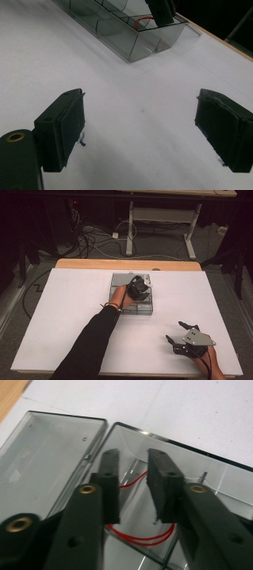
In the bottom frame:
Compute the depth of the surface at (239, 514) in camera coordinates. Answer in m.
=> 0.116
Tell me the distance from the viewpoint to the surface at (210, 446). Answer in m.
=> 0.135
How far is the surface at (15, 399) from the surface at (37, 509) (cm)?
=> 17.1
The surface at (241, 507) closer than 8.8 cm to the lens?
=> No.
